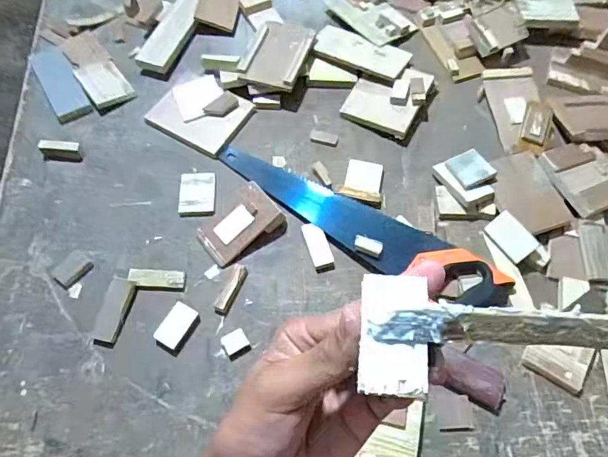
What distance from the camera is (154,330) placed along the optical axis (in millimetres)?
708

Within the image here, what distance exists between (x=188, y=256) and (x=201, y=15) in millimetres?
536

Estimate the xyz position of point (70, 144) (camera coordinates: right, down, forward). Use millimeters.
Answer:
(-404, -145, 835)

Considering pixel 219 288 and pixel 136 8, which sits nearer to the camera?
pixel 219 288

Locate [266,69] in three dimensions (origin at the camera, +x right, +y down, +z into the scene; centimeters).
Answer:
(-7.1, -29.8, 90.2)

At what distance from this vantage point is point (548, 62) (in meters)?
0.969

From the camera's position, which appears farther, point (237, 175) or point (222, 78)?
point (222, 78)

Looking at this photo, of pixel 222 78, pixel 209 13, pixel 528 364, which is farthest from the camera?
pixel 209 13

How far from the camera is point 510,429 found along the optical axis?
0.652 metres

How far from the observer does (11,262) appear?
0.772 metres

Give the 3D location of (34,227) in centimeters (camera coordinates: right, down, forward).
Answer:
(-44.9, -0.2, 79.9)

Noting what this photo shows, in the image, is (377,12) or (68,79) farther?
(377,12)

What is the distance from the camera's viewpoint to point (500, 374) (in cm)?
67.7

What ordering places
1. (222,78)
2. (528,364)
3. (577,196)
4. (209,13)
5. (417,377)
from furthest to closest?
(209,13)
(222,78)
(577,196)
(528,364)
(417,377)

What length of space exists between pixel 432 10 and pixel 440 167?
39.2 cm

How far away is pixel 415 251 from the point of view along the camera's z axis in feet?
2.457

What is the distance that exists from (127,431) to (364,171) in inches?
21.90

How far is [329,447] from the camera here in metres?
0.242

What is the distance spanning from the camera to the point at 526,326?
187mm

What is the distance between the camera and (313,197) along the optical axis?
81.4 cm

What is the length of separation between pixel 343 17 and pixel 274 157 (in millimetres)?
383

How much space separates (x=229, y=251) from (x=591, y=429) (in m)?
0.601

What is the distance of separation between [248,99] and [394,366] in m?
0.781
